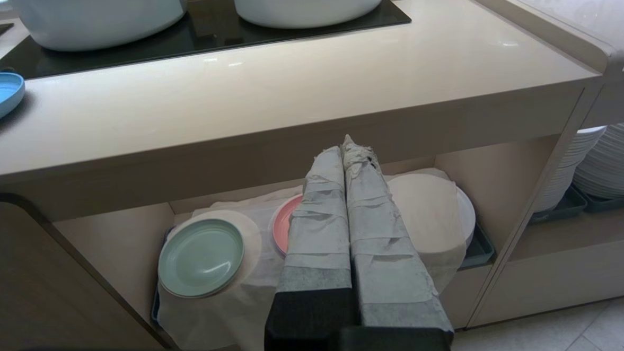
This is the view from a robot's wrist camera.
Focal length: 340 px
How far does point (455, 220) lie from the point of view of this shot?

30.9 in

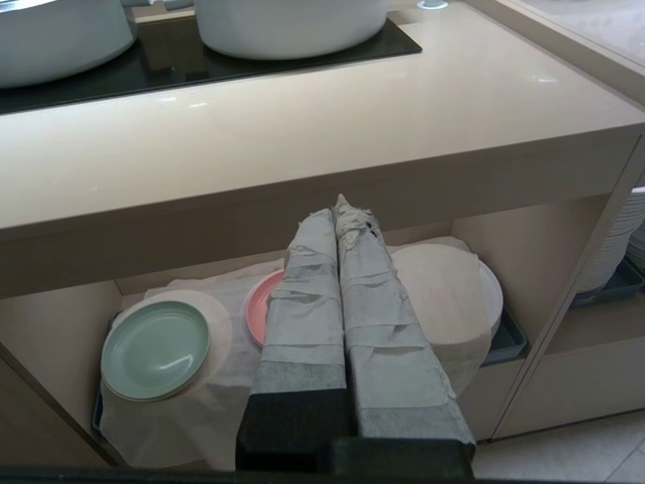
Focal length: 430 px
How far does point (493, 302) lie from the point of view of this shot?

31.5 in

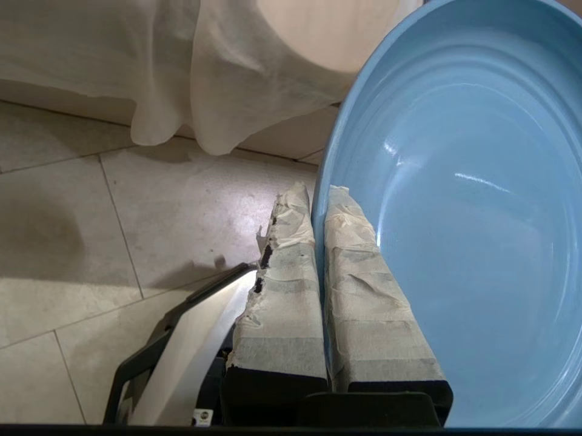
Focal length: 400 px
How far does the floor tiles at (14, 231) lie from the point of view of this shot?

29.2 in

